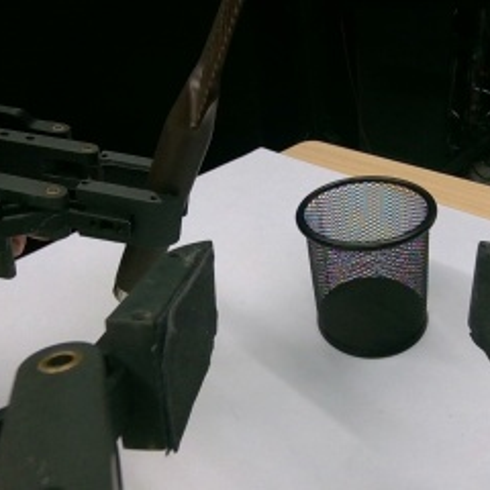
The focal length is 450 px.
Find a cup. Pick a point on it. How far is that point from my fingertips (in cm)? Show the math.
Where the fingertips would meet: at (340, 270), depth ~ 11.2 cm
Cup: at (368, 215), depth ~ 32.9 cm
Ahead = object depth - fingertip depth = 32.9 - 11.2 = 21.7 cm
Right of the fingertips ~ 3.8 cm
Down from the fingertips ~ -2.8 cm
Total distance = sqrt(ahead**2 + right**2 + down**2) = sqrt(21.7**2 + 3.8**2 + (-2.8)**2) = 22.2 cm
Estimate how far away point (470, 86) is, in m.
1.77
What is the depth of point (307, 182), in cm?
54.1
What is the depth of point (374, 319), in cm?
29.1
